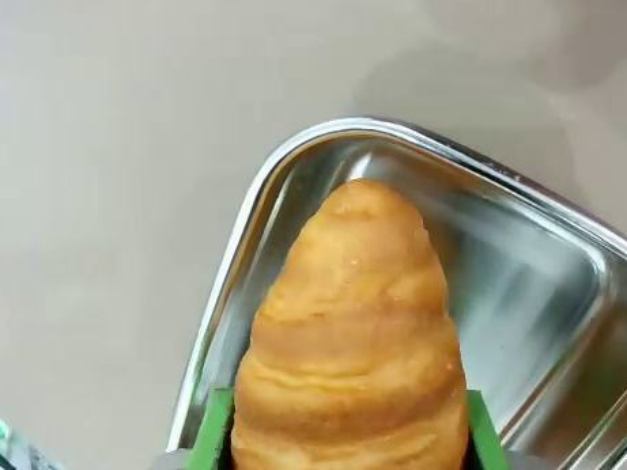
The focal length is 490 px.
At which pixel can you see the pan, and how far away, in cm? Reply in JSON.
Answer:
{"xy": [569, 280], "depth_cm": 15.4}

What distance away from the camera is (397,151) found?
156 millimetres

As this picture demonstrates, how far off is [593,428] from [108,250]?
0.220 metres

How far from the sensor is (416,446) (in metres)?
0.099

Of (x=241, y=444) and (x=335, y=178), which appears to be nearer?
(x=241, y=444)

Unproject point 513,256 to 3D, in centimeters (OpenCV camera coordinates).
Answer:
(6.7, 0.7, 15.6)

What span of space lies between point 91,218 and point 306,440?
144 mm

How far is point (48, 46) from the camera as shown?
0.580ft

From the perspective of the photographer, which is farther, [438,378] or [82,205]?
[82,205]

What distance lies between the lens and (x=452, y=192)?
0.511 feet

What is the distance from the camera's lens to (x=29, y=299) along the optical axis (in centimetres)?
22.4

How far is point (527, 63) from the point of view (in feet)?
0.453

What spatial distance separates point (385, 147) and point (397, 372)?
0.264 ft

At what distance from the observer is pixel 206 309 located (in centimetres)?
19.5

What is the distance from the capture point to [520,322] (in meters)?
0.163

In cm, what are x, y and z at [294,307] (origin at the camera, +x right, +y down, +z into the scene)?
(-0.4, 1.6, 10.6)

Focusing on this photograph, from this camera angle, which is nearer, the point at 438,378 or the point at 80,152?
the point at 438,378
